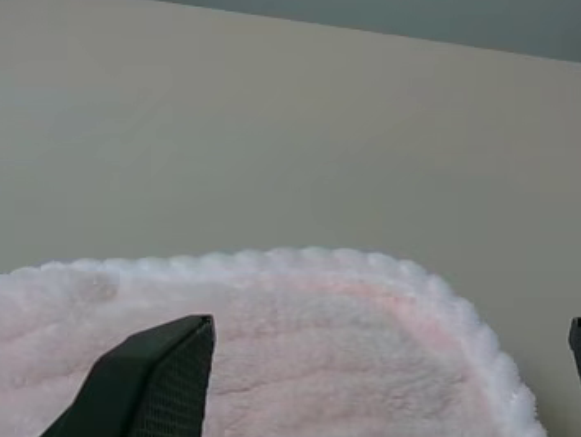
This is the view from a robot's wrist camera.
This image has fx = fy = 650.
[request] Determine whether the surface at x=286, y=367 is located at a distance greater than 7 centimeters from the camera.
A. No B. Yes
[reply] B
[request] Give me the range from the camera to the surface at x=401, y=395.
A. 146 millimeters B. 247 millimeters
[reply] A
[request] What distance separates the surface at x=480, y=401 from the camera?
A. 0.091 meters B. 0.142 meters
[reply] B
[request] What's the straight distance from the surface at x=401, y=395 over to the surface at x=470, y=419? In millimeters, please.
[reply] 16 millimeters
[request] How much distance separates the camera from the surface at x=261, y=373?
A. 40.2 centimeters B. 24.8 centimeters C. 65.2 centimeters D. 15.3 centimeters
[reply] D
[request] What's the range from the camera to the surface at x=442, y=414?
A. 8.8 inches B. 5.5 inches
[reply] B
